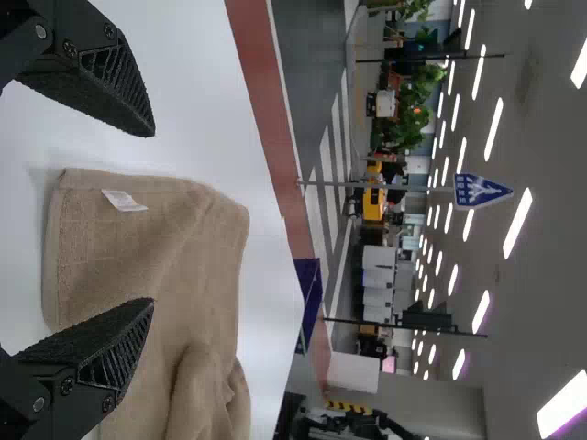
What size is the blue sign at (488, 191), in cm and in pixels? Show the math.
Physical size ≈ 49.1 cm
Edge pixels: (455, 191), (513, 191)
Size in pixels = 513 − 455 = 58 px
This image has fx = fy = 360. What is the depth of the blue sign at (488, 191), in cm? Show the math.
Depth = focal length × physical size / size in pixels = 360 × 49.1 / 58 = 304.8 cm
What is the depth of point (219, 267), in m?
0.466
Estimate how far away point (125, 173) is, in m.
0.307
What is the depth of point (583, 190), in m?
3.389
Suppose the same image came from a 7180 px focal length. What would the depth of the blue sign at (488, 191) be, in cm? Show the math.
Depth = focal length × physical size / size in pixels = 7180 × 49.1 / 58 = 6078.2 cm
